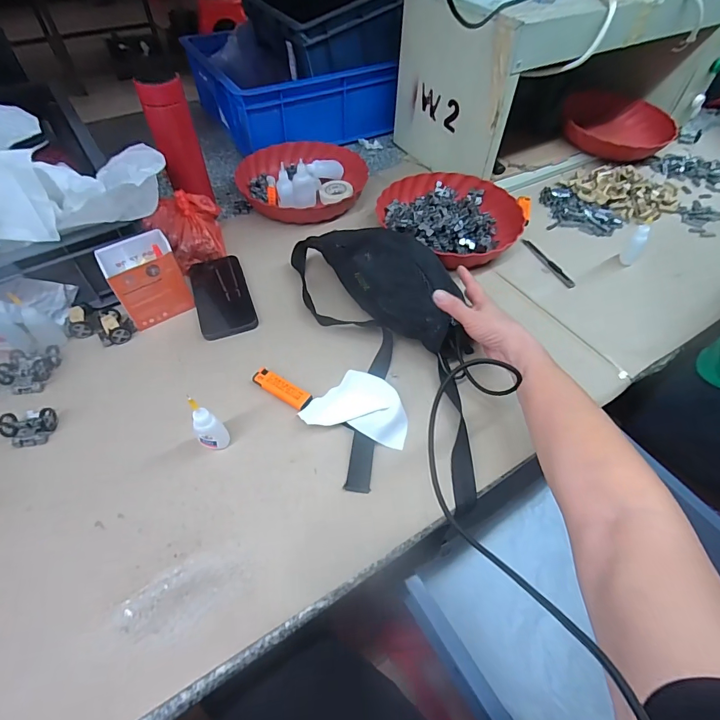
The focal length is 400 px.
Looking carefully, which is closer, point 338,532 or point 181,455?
point 338,532

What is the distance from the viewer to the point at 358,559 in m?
0.400

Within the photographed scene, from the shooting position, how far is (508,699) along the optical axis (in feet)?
1.734

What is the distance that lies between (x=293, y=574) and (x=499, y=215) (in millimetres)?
652

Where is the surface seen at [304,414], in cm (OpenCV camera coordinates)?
(-6.7, 6.5, 48.5)

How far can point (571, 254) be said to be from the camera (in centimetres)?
70.5

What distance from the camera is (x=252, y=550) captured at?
403 mm

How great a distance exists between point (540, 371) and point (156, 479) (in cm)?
42.9

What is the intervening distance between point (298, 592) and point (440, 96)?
843mm

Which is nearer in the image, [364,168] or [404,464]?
[404,464]

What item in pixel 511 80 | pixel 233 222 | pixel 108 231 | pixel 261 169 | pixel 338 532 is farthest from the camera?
pixel 261 169

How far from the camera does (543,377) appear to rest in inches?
16.14

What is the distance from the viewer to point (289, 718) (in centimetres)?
43.7

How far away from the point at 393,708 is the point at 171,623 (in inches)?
10.53

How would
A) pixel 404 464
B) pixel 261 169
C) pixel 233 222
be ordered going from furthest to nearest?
pixel 261 169
pixel 233 222
pixel 404 464

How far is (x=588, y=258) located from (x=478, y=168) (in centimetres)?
25.6

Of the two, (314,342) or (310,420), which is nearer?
(310,420)

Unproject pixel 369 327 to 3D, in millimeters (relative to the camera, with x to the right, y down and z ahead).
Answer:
(13, -47, 578)

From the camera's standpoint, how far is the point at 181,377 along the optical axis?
534mm

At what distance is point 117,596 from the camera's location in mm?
377

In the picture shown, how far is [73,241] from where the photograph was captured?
50.4cm

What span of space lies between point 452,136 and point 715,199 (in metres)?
0.545

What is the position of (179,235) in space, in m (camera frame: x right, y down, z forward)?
(-0.280, -0.194, 0.626)
